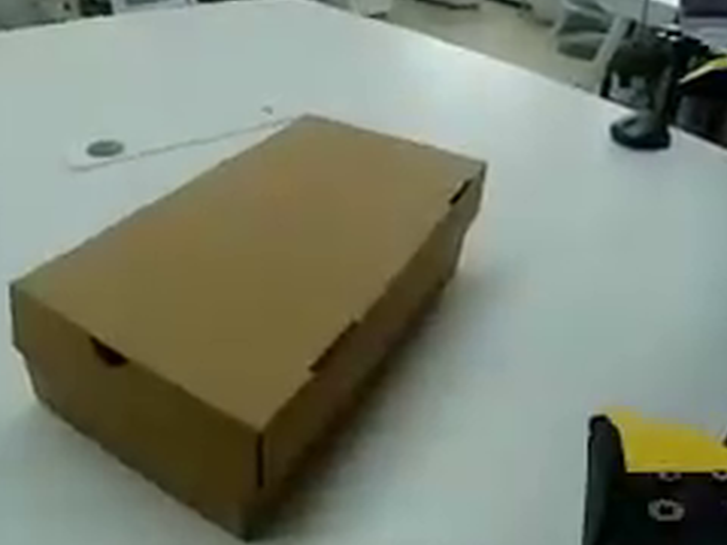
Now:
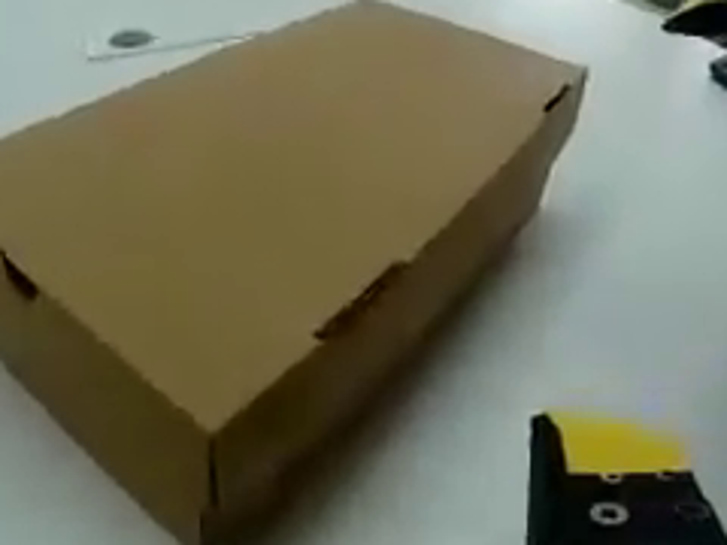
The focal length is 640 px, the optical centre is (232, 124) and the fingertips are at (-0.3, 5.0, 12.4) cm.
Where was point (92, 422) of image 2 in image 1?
[155, 449]
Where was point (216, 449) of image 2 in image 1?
[263, 443]
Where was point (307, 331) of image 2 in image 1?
[304, 366]
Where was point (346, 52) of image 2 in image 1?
[303, 166]
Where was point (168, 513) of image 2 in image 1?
[213, 507]
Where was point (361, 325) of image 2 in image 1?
[334, 362]
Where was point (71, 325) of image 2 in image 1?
[150, 379]
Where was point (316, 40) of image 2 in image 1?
[279, 159]
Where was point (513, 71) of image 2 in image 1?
[430, 169]
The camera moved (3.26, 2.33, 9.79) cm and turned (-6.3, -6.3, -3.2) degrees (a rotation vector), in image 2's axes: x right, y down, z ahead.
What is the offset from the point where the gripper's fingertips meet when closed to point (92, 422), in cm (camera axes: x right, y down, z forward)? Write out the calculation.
Same point in image 1: (155, 449)
Lens distortion: large, but it has little effect on this depth
Corrected for the turn = (155, 449) rotated by (6.3, 6.3, 3.2) degrees = (213, 360)
Parallax in x = 213 - 92 = 121 px
Pixels from centre = 213 - 232 = -19 px
Depth = (focal length * move right - pixels from centre * move ahead) / parallax = (640 * 3.26 - (-19) * 9.79) / 121 = (2086.4 - (-186.01)) / 121 = 2272.41 / 121 = 18.8 cm
Right of the camera: about -4.5 cm
Down from the camera: about 9.7 cm
From the fingertips = (right, down, depth) - fingertips = (-4.5, 9.7, 18.8) - (-0.3, 5.0, 12.4) = (-4.2, 4.7, 6.4) cm
Between the fingers? no
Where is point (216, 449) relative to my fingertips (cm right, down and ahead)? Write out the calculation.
Same point in image 1: (263, 443)
Lens distortion: large, but it has little effect on this depth
Corrected for the turn = (263, 443) rotated by (6.3, 6.3, 3.2) degrees = (316, 365)
Parallax in x = 316 - 216 = 100 px
Pixels from centre = 316 - 232 = 84 px
Depth = (focal length * move right - pixels from centre * move ahead) / parallax = (640 * 3.26 - 84 * 9.79) / 100 = (2086.4 - 822.36) / 100 = 1264.04 / 100 = 12.6 cm
Right of the camera: about -0.3 cm
Down from the camera: about 7.0 cm
From the fingertips = (right, down, depth) - fingertips = (-0.3, 7.0, 12.6) - (-0.3, 5.0, 12.4) = (0.0, 2.0, 0.2) cm
Between the fingers? no
